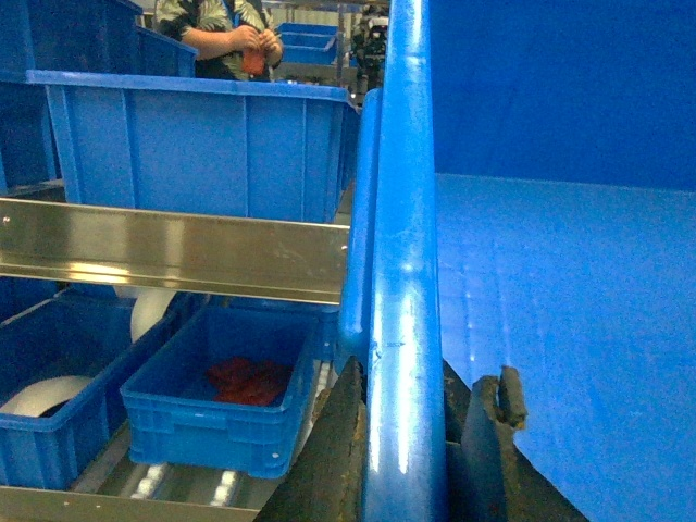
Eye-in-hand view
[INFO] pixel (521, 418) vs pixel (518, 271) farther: pixel (518, 271)
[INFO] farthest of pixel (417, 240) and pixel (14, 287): pixel (14, 287)
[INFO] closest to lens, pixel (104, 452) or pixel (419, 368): pixel (419, 368)
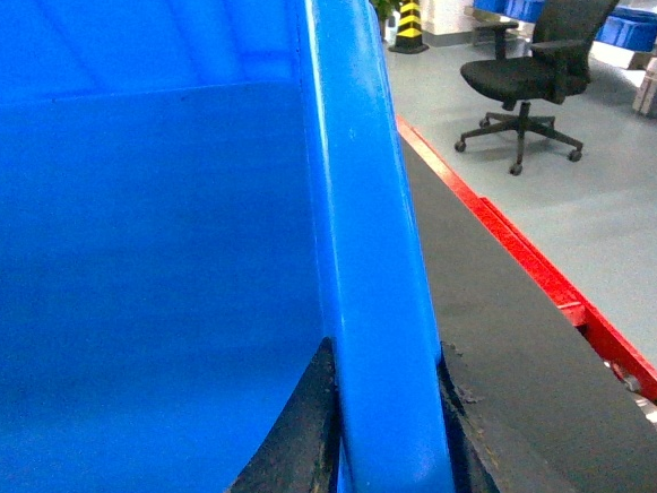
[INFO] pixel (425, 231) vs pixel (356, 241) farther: pixel (425, 231)
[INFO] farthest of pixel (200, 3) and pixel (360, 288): pixel (200, 3)
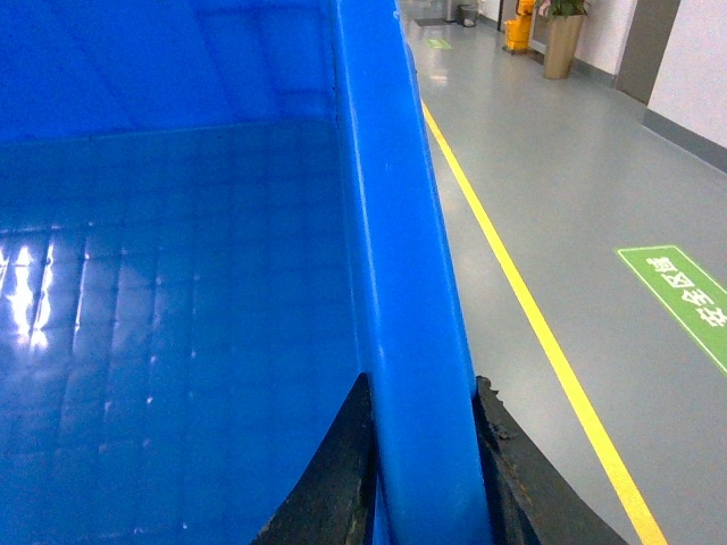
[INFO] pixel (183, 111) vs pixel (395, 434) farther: pixel (183, 111)
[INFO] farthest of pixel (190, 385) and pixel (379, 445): pixel (190, 385)
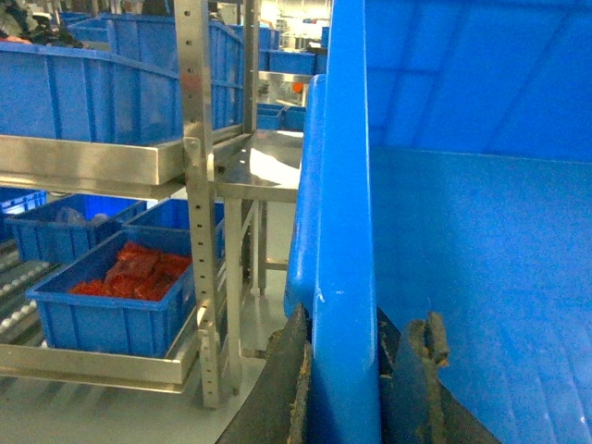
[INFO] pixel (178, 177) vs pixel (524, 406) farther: pixel (178, 177)
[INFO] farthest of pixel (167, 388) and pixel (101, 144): pixel (167, 388)
